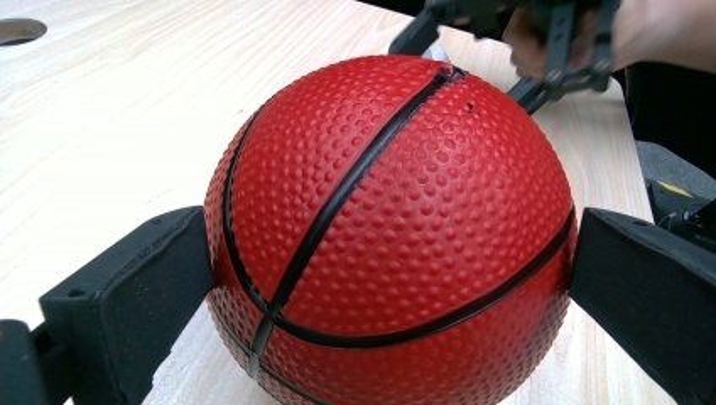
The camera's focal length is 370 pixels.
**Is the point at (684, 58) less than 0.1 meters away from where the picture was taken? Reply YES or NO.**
NO.

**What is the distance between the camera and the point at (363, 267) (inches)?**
Its depth is about 2.7 inches.

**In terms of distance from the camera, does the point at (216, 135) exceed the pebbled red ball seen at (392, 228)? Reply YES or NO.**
YES.

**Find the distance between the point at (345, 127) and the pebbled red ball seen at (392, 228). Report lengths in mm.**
They're about 23 millimeters apart.

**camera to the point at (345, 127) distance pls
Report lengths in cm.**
It's 7.4 centimeters away.

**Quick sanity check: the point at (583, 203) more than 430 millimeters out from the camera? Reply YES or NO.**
NO.

